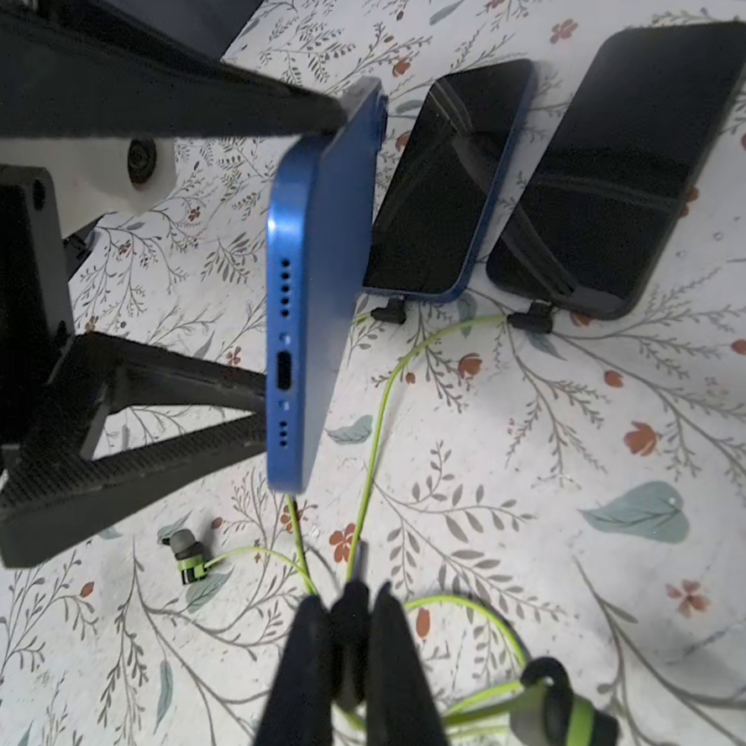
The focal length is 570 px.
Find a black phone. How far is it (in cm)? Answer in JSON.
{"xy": [580, 244], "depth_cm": 25.1}
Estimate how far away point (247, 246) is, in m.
0.402
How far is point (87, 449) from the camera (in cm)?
14.2
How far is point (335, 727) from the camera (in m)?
0.206
